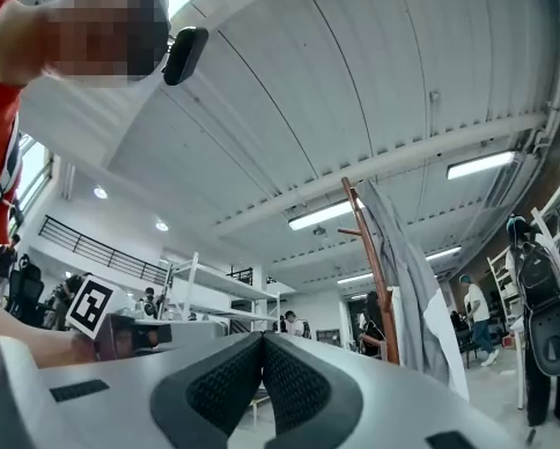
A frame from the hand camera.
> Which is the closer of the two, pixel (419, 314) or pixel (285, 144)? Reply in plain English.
Of pixel (419, 314) and pixel (285, 144), nearest the camera position is pixel (419, 314).
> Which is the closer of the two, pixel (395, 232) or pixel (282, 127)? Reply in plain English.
In the depth comparison of pixel (395, 232) and pixel (282, 127), the closer one is pixel (395, 232).
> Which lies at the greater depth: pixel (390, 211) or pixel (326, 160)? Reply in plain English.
Out of pixel (390, 211) and pixel (326, 160), the one further from the camera is pixel (326, 160).
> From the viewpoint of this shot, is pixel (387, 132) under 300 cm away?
yes
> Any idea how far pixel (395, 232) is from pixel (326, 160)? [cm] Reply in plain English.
The straight-line distance between pixel (395, 232) and pixel (326, 160) is 172 cm.
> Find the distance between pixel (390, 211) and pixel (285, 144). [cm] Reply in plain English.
Pixel (390, 211) and pixel (285, 144) are 156 cm apart.
